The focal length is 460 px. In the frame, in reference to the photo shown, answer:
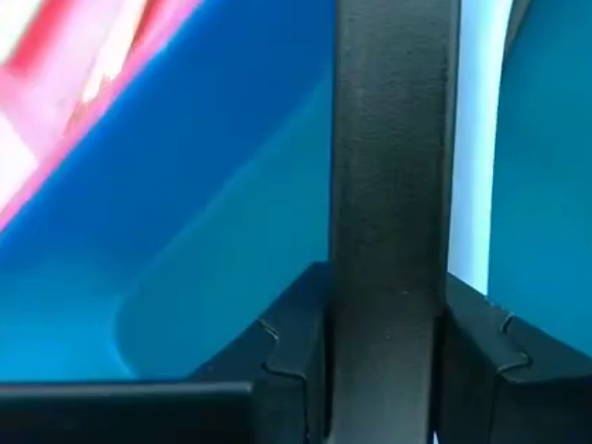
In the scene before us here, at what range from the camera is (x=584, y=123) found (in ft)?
0.447

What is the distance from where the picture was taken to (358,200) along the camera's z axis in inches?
2.95

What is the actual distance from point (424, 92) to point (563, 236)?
0.096m

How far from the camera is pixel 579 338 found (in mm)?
135

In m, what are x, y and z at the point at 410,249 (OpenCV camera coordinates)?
(0.019, 0.005, 0.075)

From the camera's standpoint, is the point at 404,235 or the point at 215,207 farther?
the point at 215,207

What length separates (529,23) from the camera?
13.8 centimetres

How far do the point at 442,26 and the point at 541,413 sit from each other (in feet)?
0.184

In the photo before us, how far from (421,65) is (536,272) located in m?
0.098

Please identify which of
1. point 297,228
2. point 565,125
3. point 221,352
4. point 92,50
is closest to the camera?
point 221,352

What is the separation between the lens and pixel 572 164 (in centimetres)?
13.7

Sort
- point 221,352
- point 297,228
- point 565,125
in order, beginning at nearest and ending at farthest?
point 221,352
point 565,125
point 297,228

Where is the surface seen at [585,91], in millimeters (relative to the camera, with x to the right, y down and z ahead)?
(91, -41, 136)

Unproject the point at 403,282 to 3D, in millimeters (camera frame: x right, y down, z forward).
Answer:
(18, 10, 76)

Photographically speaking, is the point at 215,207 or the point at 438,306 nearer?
the point at 438,306

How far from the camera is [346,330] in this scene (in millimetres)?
78

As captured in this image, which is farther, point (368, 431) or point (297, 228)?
point (297, 228)

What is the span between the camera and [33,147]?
21.5 cm

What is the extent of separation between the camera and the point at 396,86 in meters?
0.072

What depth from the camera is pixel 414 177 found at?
0.241 feet

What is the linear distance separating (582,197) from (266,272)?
10.9 centimetres

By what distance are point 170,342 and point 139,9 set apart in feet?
0.455

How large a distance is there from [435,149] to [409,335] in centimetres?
3.1
